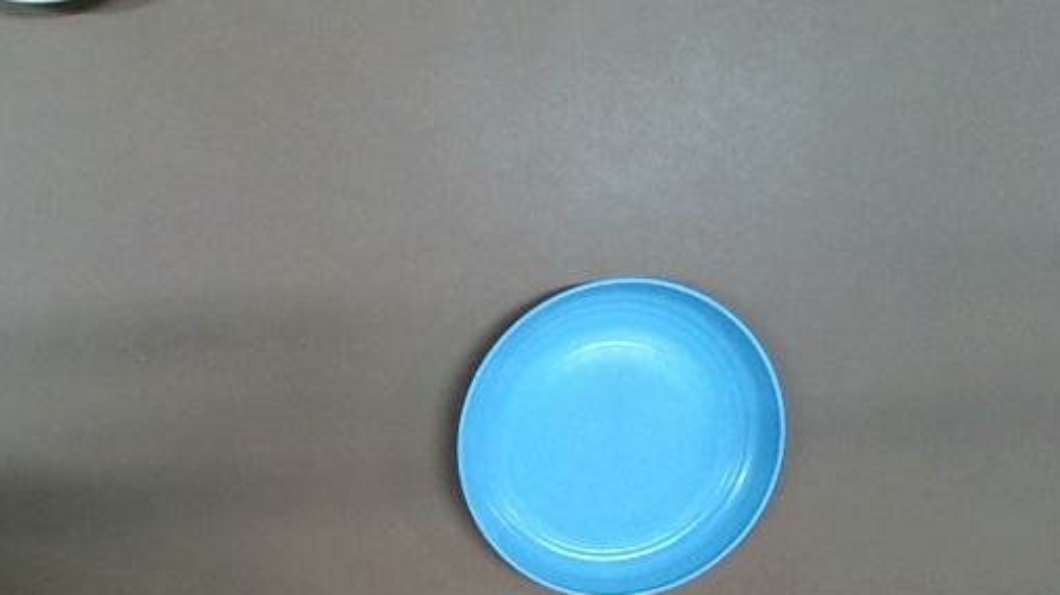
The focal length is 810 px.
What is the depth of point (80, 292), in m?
0.477
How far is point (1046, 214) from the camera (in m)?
0.485
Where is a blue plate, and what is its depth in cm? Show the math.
Position in the image: (623, 438)
Endpoints: (459, 438), (784, 438)
Size in the image = 784 - 459 = 325 px
Actual size ~ 19.6 cm
Depth = focal length * actual size / size in the image = 810 * 19.6 / 325 = 48.8 cm
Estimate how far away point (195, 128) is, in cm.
46.0
